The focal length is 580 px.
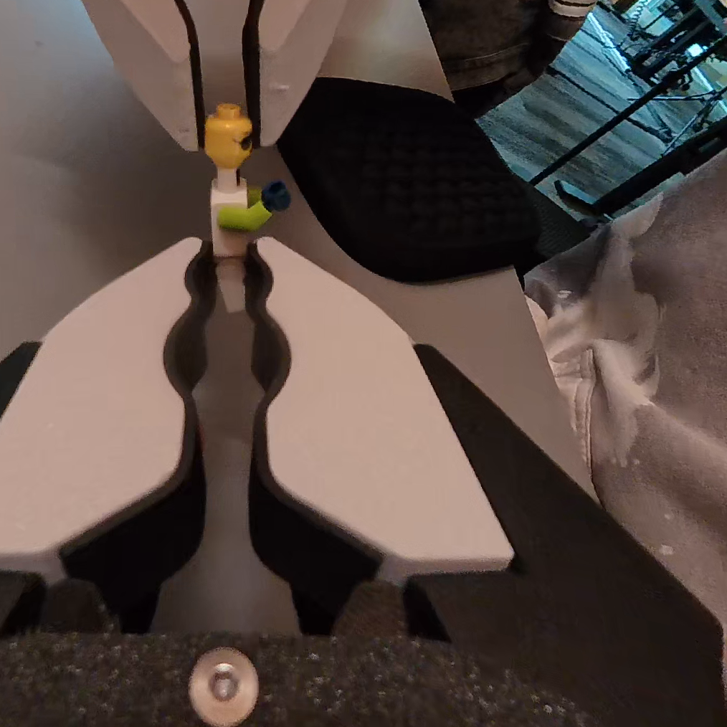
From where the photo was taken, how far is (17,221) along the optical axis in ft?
0.55

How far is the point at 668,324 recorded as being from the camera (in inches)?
12.59

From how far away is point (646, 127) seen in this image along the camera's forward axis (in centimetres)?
376.9

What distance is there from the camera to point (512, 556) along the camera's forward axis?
73 millimetres

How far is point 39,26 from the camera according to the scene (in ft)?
0.68

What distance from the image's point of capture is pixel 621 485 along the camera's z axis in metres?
0.30

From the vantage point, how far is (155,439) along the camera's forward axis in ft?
0.24

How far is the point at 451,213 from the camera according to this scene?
31.0 cm

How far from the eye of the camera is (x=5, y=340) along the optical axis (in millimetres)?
151
